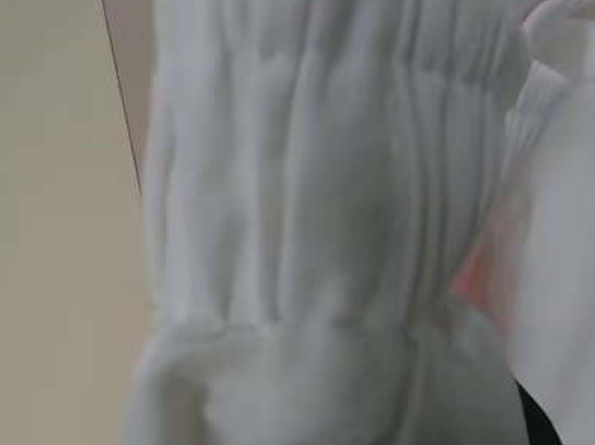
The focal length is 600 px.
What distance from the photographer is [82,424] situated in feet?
1.16

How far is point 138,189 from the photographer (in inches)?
15.69

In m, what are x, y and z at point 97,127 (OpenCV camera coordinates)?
(-0.148, -0.070, 0.446)

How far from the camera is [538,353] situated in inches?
8.91

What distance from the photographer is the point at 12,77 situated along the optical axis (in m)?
0.54

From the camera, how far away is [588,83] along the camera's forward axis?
0.843 ft

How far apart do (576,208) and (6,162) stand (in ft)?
1.44

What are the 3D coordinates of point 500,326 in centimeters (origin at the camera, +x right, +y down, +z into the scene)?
(8.3, 4.3, 23.7)

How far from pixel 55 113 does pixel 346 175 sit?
416mm

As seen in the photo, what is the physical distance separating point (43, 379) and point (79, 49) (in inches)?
10.62

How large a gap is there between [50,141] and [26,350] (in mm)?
167

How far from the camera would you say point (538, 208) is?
0.25 m

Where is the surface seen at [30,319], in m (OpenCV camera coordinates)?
(-0.186, 0.068, 0.410)

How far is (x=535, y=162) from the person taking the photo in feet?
0.84

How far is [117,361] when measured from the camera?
355 mm

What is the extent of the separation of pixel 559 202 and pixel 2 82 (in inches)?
19.40

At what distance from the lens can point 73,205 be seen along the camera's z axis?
1.407 feet

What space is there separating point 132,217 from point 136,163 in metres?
0.04
